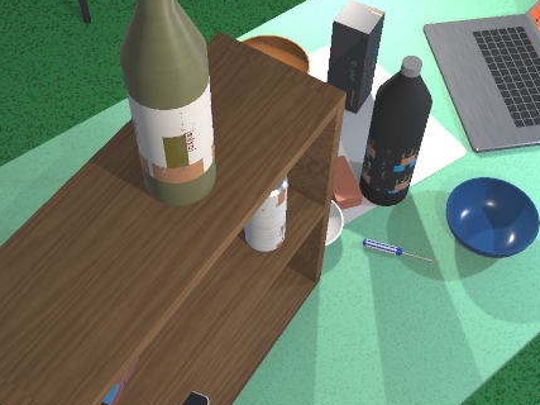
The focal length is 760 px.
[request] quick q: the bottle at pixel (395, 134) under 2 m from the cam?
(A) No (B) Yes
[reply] (B) Yes
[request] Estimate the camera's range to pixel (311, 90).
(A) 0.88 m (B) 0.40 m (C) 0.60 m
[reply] (A) 0.88 m
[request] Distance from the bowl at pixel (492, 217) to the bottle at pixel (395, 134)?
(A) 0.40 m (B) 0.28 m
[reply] (B) 0.28 m
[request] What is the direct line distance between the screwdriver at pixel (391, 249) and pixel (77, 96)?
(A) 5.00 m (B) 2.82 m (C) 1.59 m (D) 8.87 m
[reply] (C) 1.59 m
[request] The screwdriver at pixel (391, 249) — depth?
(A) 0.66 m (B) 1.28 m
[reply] (B) 1.28 m
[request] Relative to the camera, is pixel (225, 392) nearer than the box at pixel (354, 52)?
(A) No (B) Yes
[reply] (B) Yes
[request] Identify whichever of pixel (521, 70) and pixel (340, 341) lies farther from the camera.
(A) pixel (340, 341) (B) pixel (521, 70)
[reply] (B) pixel (521, 70)
